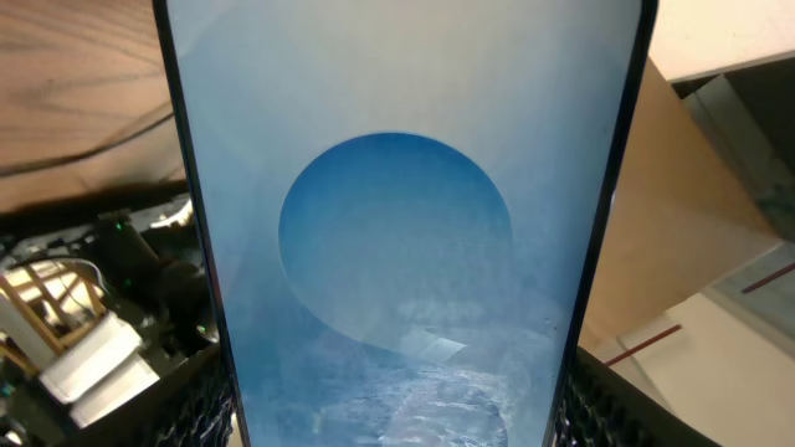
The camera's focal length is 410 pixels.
wrist frame vert delta from the gripper's centerline to the phone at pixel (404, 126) (centimetres): 5.6 up
estimated depth of the phone (centimetres): 7.1
